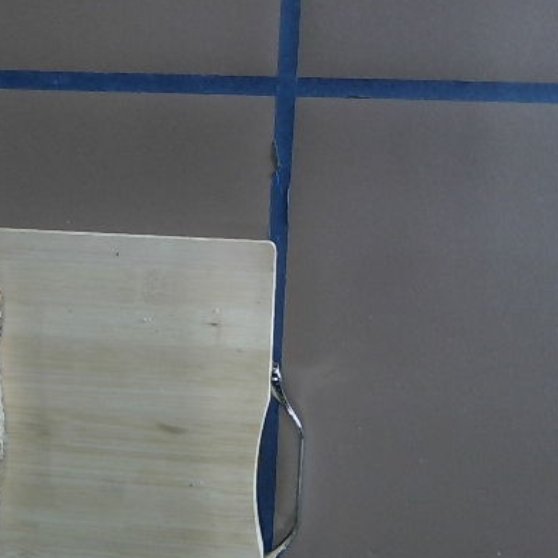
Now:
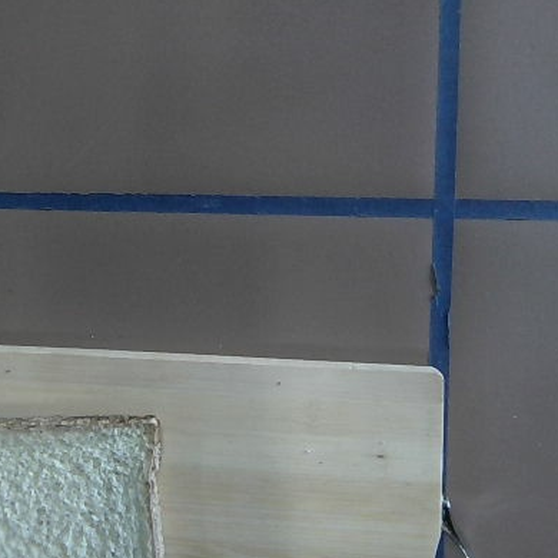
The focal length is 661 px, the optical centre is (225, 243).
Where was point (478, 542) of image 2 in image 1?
[310, 410]
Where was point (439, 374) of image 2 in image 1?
[273, 245]
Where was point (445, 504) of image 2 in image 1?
[275, 370]
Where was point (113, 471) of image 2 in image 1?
out of view
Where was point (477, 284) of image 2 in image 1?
[315, 160]
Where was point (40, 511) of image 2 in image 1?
out of view
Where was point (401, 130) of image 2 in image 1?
[245, 8]
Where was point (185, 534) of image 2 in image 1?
[25, 403]
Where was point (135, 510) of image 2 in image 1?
out of view
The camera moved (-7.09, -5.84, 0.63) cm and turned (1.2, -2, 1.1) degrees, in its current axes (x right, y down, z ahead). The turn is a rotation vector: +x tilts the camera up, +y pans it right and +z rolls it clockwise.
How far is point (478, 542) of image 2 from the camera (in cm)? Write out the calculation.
Same point in image 1: (310, 410)
Lens distortion: small
With the camera's turn undone = (310, 410) rotated by (-1.2, 2, -1.1) degrees = (337, 424)
Parallax in x = 337 − 478 = -141 px
Pixels from centre = 337 − 225 = 112 px
Depth = (focal length × move right − pixels from centre × move ahead) ÷ parallax = (661 × (-7.09) − 112 × 0.63) ÷ (-141) = (-4686.49 − 70.56) ÷ (-141) = -4757.05 ÷ (-141) = 33.7 cm
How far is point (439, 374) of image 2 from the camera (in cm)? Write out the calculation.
Same point in image 1: (273, 245)
Lens distortion: small
With the camera's turn undone = (273, 245) rotated by (-1.2, 2, -1.1) degrees = (296, 258)
Parallax in x = 296 − 439 = -143 px
Pixels from centre = 296 − 225 = 71 px
Depth = (focal length × move right − pixels from centre × move ahead) ÷ parallax = (661 × (-7.09) − 71 × 0.63) ÷ (-143) = (-4686.49 − 44.73) ÷ (-143) = -4731.22 ÷ (-143) = 33.1 cm
